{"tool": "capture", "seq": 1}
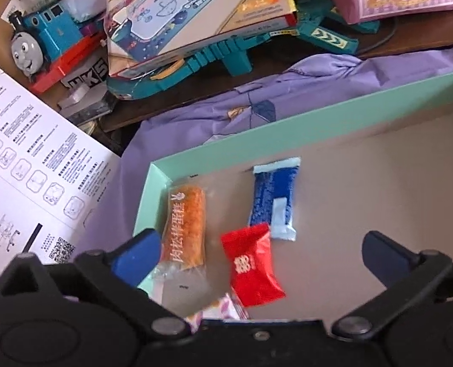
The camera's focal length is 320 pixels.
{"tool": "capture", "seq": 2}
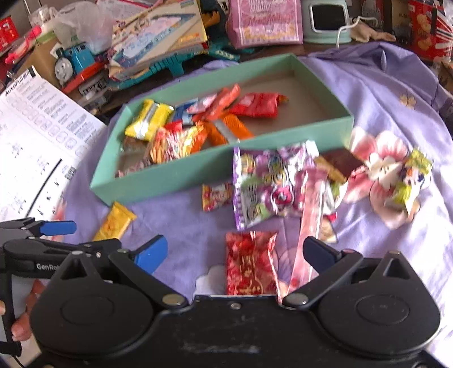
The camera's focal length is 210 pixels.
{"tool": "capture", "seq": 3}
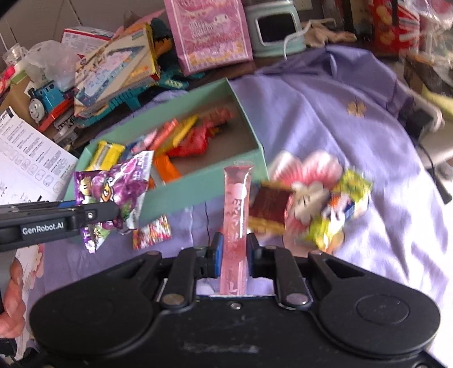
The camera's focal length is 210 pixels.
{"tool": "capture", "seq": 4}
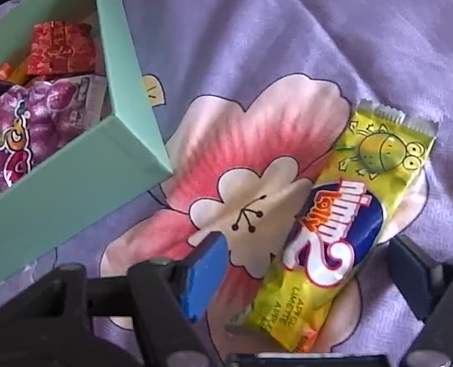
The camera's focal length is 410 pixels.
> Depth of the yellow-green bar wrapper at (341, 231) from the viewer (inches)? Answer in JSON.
{"value_in": 6.2}
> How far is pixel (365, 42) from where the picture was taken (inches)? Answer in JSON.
{"value_in": 8.8}
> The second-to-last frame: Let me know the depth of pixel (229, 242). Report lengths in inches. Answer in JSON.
{"value_in": 5.6}
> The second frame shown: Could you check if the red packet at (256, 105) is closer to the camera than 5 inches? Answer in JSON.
{"value": false}
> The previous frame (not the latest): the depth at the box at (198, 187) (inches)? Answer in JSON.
{"value_in": 10.5}
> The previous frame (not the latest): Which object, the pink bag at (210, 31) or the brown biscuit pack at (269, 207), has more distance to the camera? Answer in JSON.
{"value": "pink bag"}
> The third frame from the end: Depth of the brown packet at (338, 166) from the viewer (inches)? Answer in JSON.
{"value_in": 8.6}
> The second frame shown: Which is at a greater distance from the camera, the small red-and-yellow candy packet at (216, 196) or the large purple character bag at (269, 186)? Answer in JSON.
{"value": "small red-and-yellow candy packet"}
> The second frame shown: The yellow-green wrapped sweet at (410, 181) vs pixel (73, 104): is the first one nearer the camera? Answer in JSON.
{"value": true}
